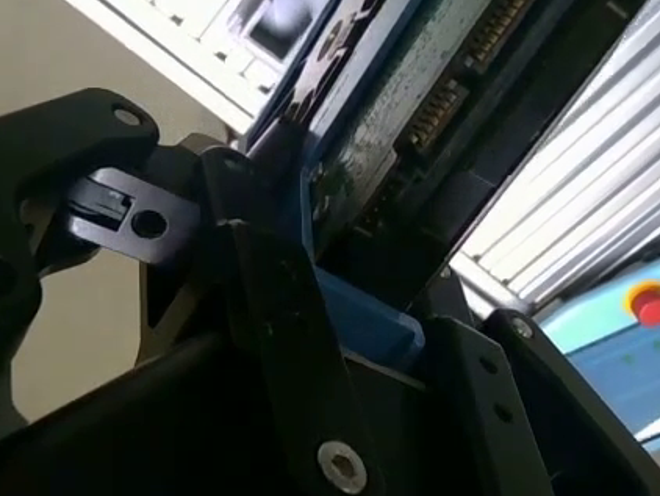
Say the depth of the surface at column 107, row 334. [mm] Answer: 1573 mm
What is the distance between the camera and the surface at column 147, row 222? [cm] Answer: 10 cm
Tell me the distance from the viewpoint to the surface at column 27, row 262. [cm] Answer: 7 cm
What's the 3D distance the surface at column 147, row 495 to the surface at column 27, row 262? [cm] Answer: 3 cm
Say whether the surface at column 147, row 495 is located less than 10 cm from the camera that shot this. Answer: yep
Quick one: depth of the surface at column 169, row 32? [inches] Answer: 17 in
